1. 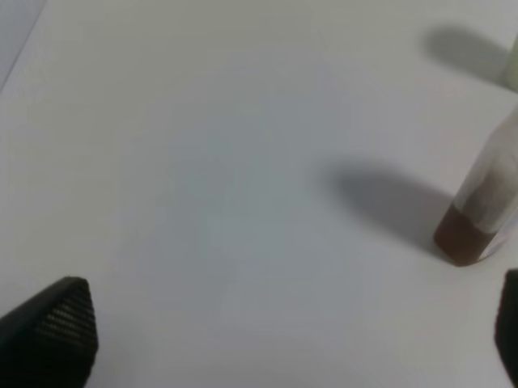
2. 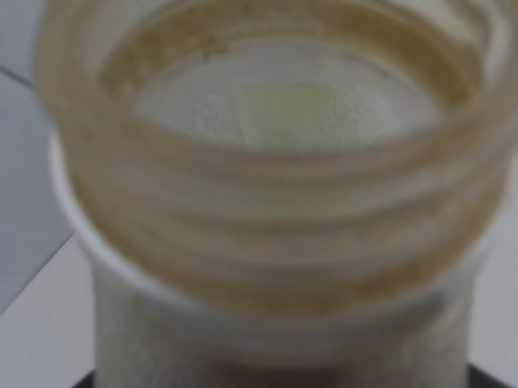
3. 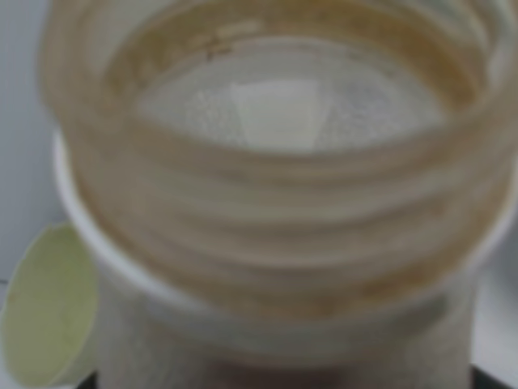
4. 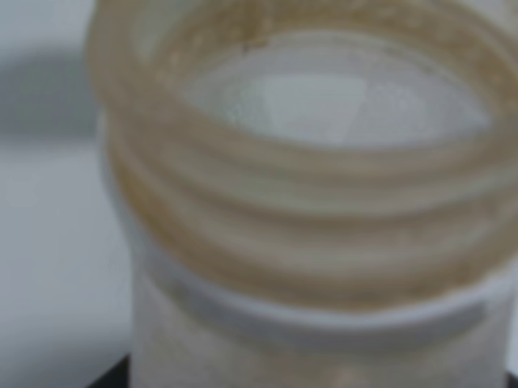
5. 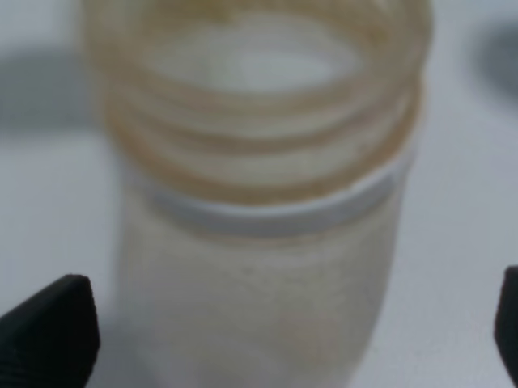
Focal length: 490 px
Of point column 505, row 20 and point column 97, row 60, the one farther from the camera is point column 505, row 20.
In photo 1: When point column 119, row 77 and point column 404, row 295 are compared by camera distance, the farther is point column 119, row 77.
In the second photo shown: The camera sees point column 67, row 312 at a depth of 39.7 centimeters.
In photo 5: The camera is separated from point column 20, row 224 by 15.1 centimeters.
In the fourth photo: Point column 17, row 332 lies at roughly 12.4 centimeters from the camera.
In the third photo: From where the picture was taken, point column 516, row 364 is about 22.2 centimeters away.
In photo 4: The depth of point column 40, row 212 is 14.7 centimeters.
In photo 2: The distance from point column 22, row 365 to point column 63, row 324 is 5.7 centimeters.
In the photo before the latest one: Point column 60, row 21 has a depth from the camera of 21.1 centimeters.
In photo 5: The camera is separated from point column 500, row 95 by 21.2 centimeters.
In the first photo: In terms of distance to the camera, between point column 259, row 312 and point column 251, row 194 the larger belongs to point column 251, row 194.
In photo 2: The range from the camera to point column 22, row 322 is 43.8 centimeters.
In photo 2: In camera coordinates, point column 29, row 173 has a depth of 42.6 centimeters.
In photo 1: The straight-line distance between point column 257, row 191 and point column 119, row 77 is 19.7 centimeters.
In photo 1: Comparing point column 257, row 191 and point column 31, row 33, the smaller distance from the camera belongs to point column 257, row 191.
